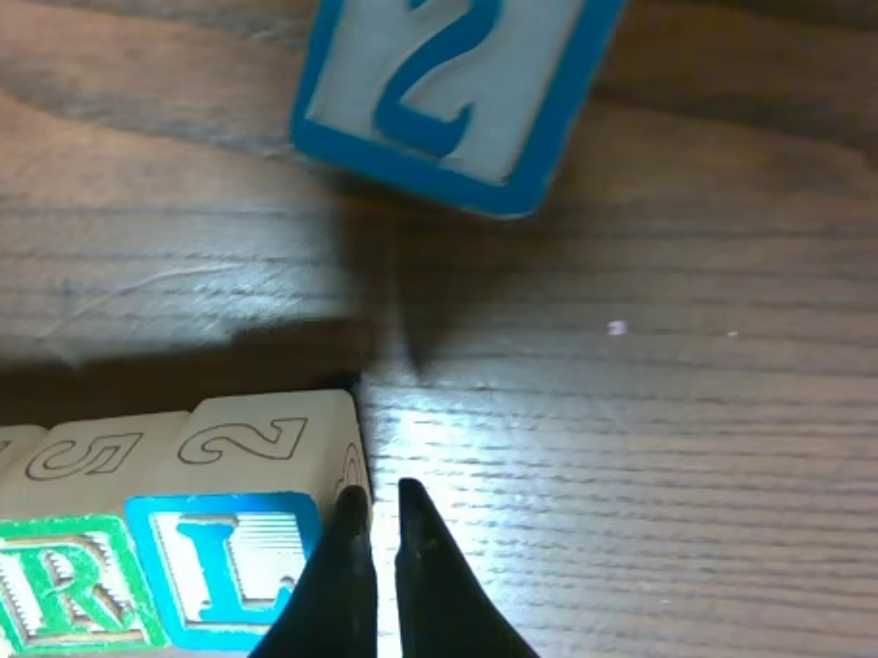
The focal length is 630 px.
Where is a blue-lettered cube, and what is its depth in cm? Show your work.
Location: (457, 49)
Endpoints: (315, 29), (584, 96)
Size in pixels = sqrt((584 - 315)**2 + (96 - 29)**2) = 277 px
Real size ~ 2.9 cm
Depth = focal length * real size / size in pixels = 630 * 2.9 / 277 = 6.6 cm
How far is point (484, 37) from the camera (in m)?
0.065
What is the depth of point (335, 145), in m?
0.070
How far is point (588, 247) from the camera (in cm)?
10.1
